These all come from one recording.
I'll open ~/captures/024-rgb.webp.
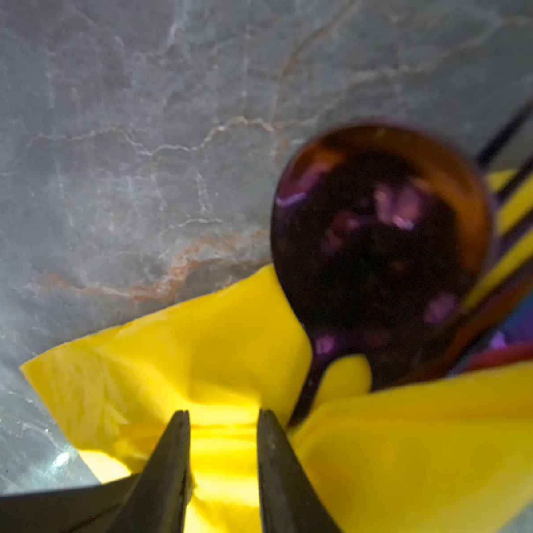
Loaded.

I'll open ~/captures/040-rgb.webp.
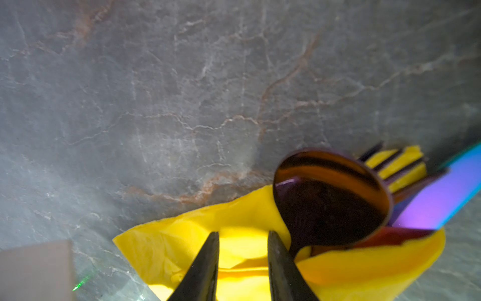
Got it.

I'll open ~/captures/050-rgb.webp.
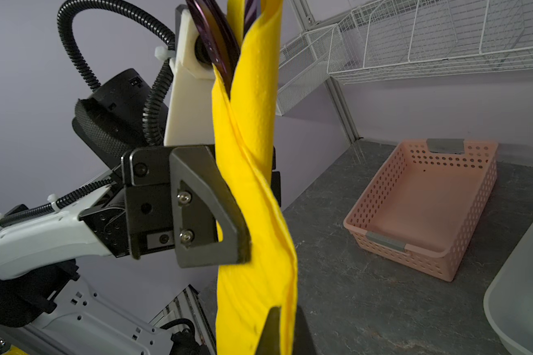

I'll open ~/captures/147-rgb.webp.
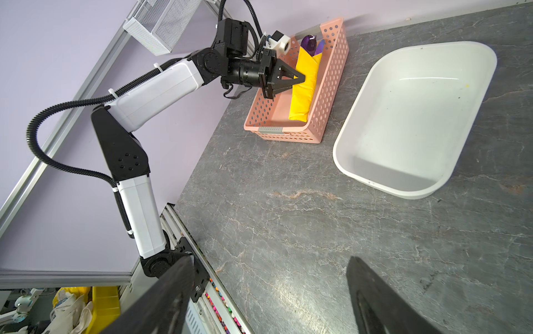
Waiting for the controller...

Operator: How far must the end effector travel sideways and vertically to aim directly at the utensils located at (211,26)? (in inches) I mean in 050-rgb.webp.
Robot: 1.3 left; 3.3 up
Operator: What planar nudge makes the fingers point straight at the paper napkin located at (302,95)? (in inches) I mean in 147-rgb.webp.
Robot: 3.4 right; 0.6 up
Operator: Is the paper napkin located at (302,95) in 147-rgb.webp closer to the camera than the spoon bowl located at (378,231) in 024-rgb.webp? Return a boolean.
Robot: false
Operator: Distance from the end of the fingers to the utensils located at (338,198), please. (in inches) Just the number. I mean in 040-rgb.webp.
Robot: 2.2
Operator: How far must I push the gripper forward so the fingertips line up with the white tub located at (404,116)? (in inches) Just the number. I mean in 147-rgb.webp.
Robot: 11.4
